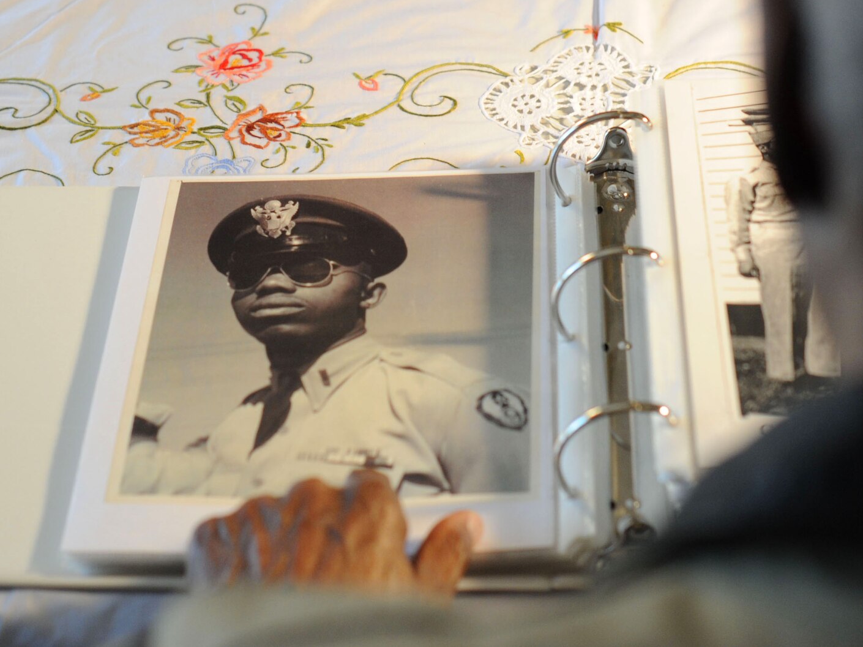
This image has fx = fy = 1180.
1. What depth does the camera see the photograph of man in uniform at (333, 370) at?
0.595 metres
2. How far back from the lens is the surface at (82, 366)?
0.613 metres
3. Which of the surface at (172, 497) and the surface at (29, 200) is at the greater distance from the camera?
the surface at (29, 200)
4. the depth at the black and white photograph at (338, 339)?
0.606 metres
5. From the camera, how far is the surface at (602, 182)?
0.667 metres
